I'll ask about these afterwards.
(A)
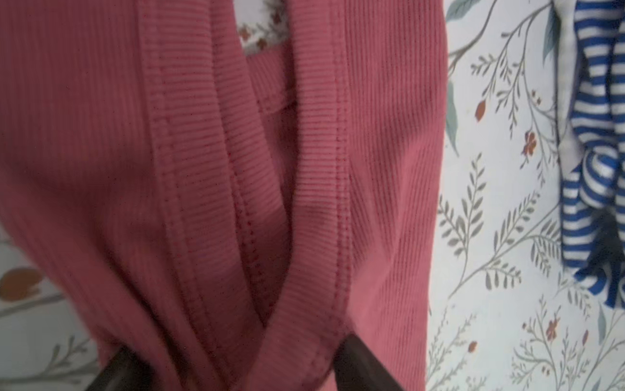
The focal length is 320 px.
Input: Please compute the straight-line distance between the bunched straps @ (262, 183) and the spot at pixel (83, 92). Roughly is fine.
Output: 5 cm.
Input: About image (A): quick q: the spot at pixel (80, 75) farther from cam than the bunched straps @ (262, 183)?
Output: No.
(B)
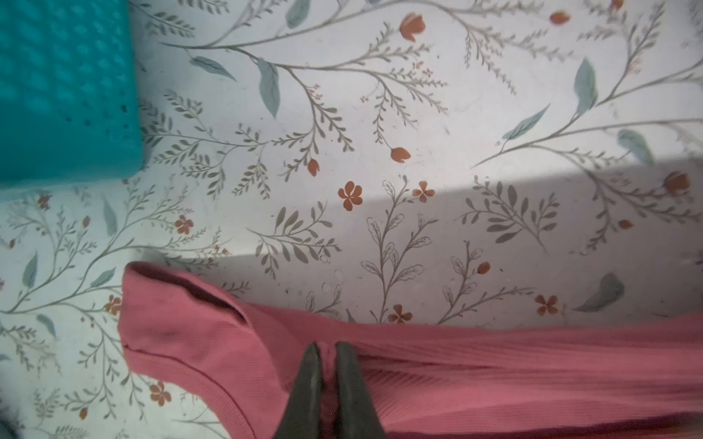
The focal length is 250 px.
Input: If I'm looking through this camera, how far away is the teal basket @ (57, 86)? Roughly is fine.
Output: 13 cm.
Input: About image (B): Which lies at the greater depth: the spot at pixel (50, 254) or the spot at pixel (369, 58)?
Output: The spot at pixel (50, 254).
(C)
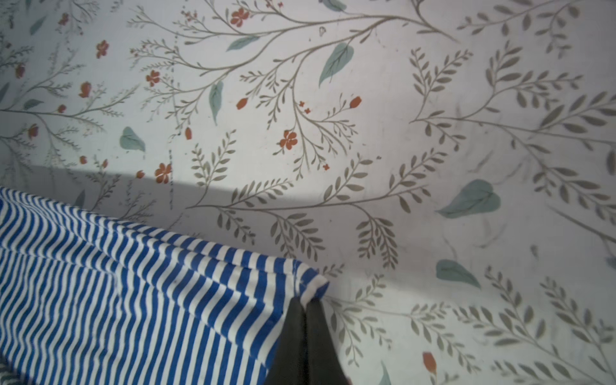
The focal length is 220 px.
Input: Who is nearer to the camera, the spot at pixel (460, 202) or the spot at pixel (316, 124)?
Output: The spot at pixel (460, 202).
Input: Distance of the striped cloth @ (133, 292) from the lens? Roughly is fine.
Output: 16 cm.
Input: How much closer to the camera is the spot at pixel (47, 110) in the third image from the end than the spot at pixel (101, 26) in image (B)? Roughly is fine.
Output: 10 cm.
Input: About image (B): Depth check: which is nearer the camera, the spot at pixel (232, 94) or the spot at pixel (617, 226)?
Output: The spot at pixel (617, 226).
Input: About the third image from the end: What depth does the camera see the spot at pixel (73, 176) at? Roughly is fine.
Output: 7 cm.
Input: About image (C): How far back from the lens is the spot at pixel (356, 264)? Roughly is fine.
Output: 13 cm.
